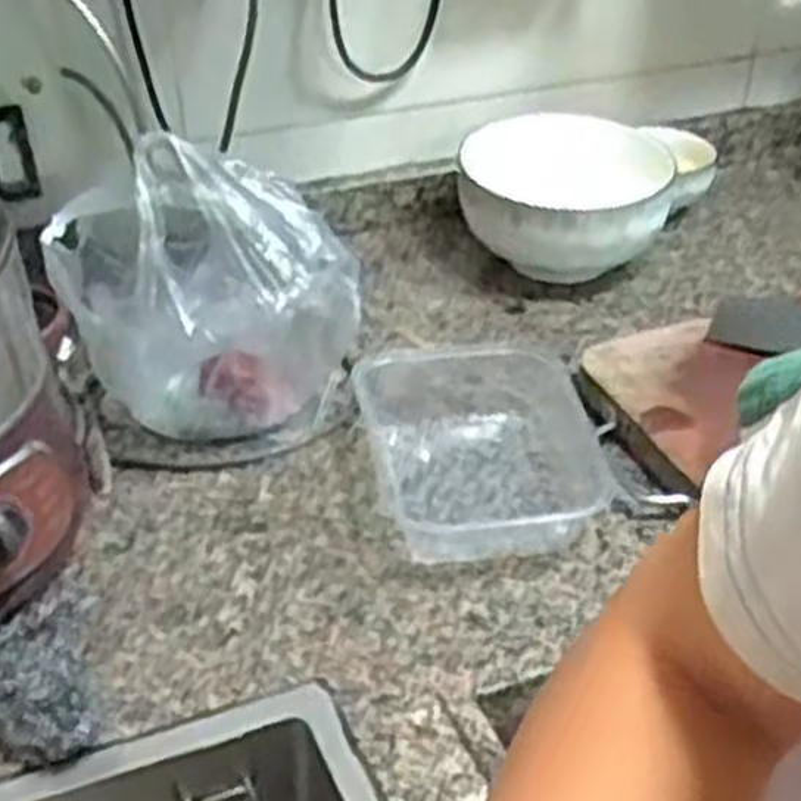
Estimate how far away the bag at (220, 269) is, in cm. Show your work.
Edges: (44, 267), (360, 267)
True span ≈ 22.1 cm
Apparent span = 360 - 44 = 316 px
Focal length ≈ 1160 px
Depth = focal length · true span / apparent span = 1160 · 22.1 / 316 = 81.1 cm
